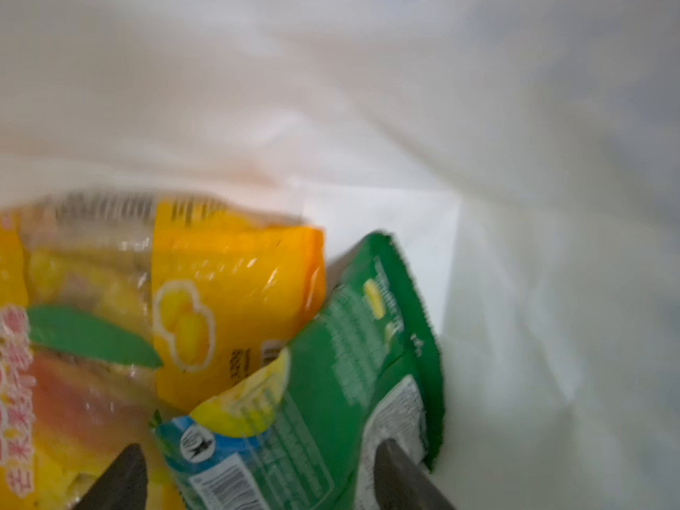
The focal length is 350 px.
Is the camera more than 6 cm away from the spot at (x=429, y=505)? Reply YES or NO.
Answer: YES
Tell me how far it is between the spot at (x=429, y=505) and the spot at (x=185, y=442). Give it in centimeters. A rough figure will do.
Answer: That's roughly 6 cm.
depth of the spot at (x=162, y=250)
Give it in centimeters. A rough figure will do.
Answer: Depth: 12 cm.
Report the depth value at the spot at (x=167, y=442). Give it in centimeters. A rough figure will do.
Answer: Around 9 cm.
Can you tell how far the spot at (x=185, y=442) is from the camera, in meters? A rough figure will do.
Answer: 0.09 m from the camera.
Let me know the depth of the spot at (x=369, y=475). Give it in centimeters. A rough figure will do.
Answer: Its depth is about 15 cm.
